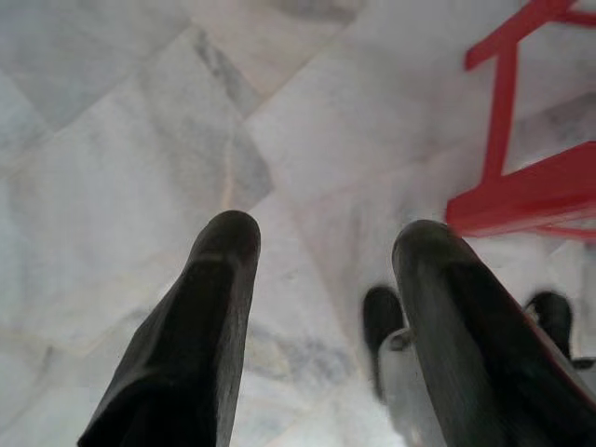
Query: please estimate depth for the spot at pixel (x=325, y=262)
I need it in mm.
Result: 640 mm.
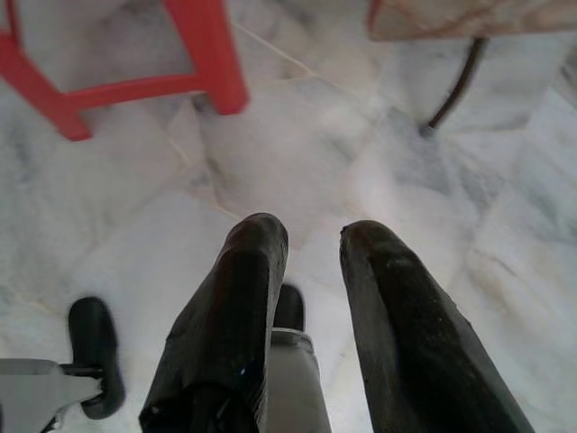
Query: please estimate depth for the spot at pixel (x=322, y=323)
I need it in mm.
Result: 644 mm.
